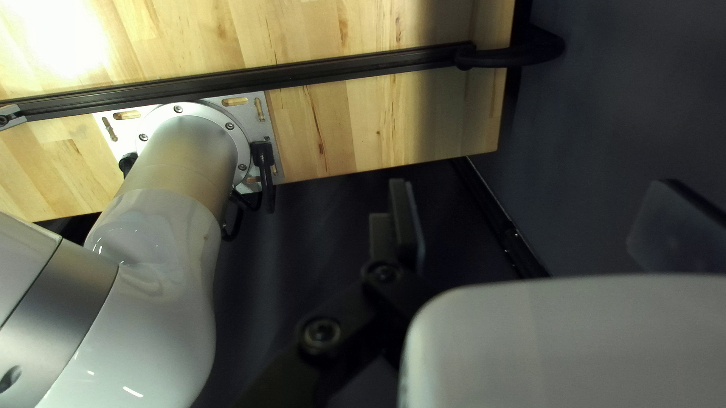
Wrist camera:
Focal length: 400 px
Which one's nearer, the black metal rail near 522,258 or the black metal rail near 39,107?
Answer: the black metal rail near 39,107
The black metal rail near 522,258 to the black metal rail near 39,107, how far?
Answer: 64.6cm
